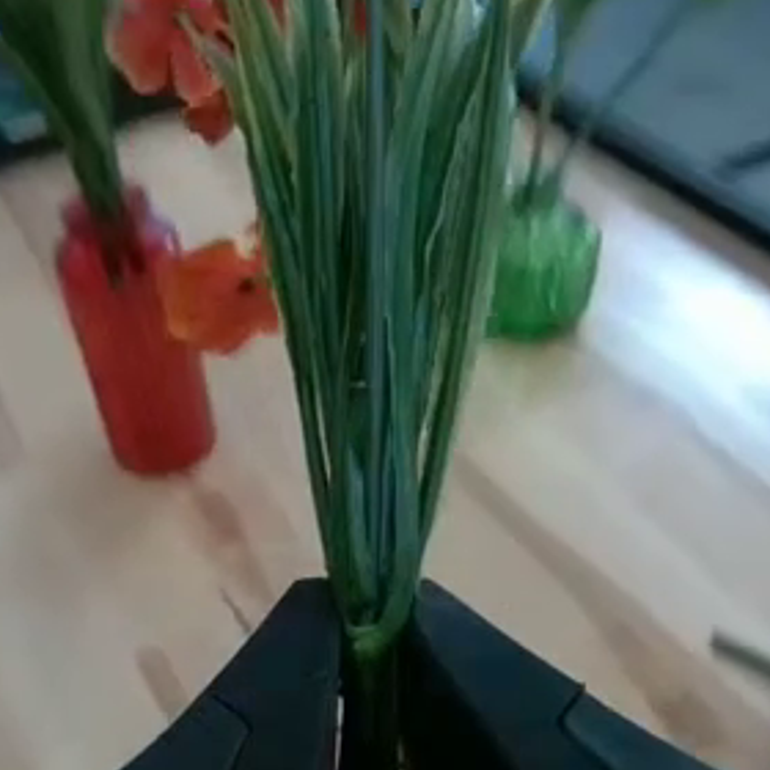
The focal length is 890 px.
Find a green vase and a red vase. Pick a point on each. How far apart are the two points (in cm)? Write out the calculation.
Green vase: pixel (548, 265), depth ≈ 43.1 cm
Red vase: pixel (144, 369), depth ≈ 37.6 cm
Difference in the image plane ≈ 19.5 cm
Depth difference = 43.1 - 37.6 = 5.5 cm
Straight-line distance = √(difference in the image plane² + depth difference²) = √(19.5² + 5.5²) = 20.3 cm
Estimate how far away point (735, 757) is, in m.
0.311
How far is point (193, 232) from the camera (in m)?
0.553
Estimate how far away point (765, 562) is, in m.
0.363
